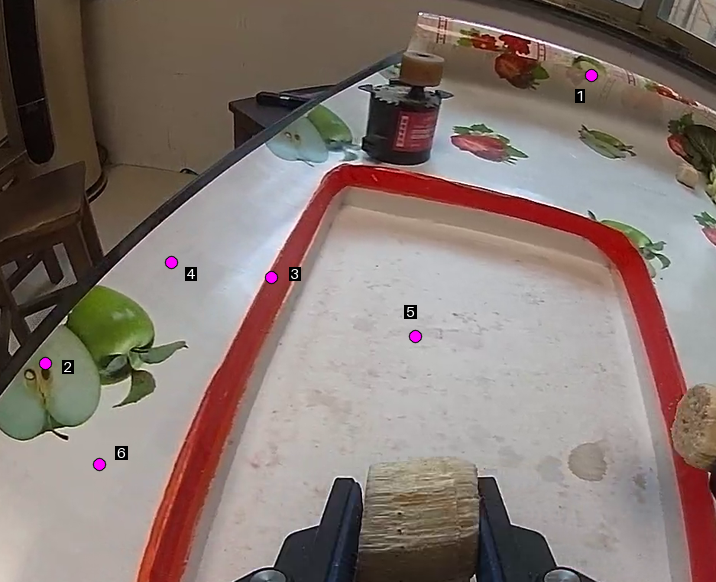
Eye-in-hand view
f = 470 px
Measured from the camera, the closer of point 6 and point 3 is point 6.
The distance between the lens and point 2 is eighteen centimetres.
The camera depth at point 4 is twenty-four centimetres.
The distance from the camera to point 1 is fifty-five centimetres.
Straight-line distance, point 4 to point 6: twelve centimetres.
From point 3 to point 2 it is twelve centimetres.
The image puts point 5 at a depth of twenty-three centimetres.
